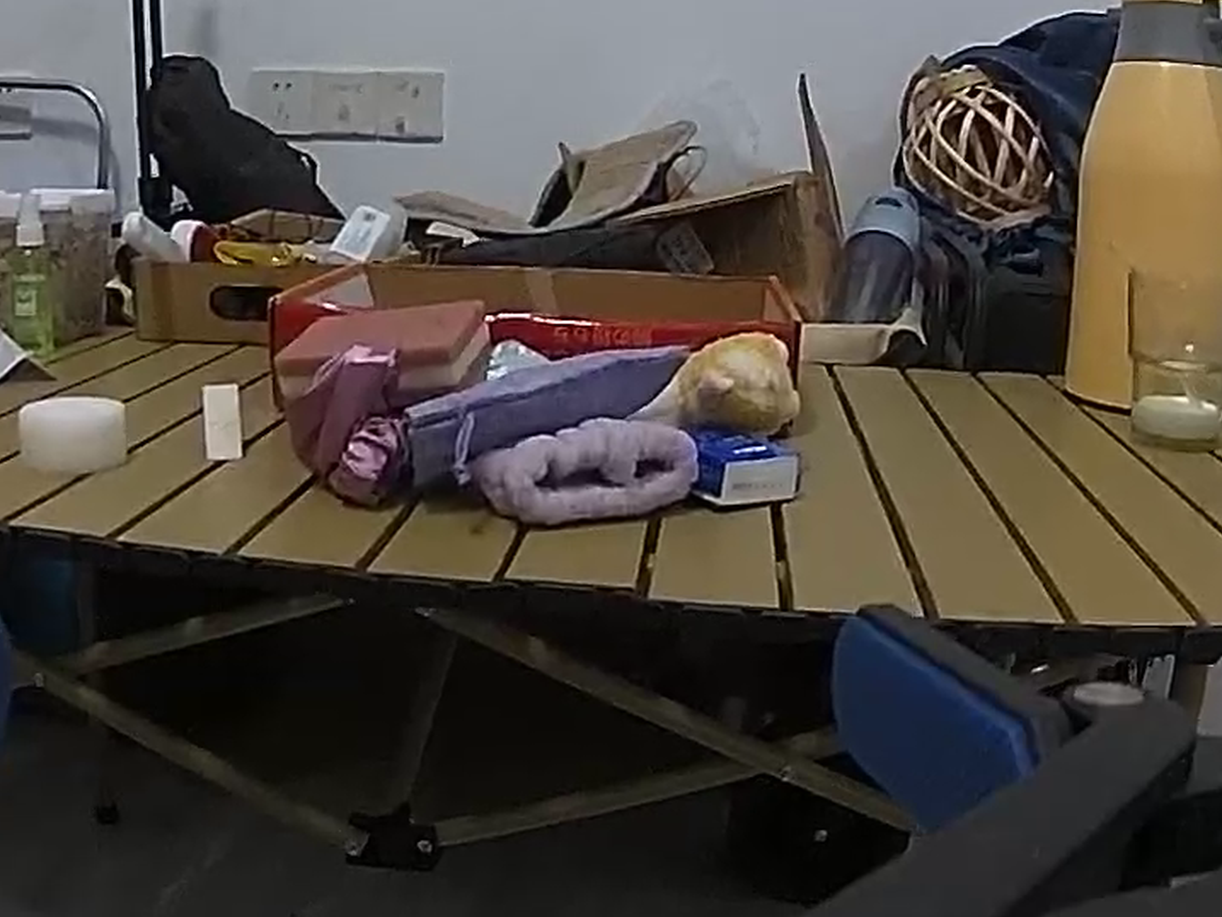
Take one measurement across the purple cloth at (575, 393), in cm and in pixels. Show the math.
Actual span: about 14.1 cm
Opposite edges: (411, 450), (684, 357)
Span in the image = sqrt((684 - 411)^2 + (450 - 357)^2) = 288 px
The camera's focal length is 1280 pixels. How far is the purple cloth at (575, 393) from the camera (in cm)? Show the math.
Depth = focal length * actual span / span in the image = 1280 * 14.1 / 288 = 62.7 cm
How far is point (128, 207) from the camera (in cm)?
168.1
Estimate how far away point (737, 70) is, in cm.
149.9
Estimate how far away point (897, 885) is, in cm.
6.6
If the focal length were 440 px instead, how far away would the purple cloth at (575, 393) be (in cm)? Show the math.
Depth = focal length * actual span / span in the image = 440 * 14.1 / 288 = 21.5 cm
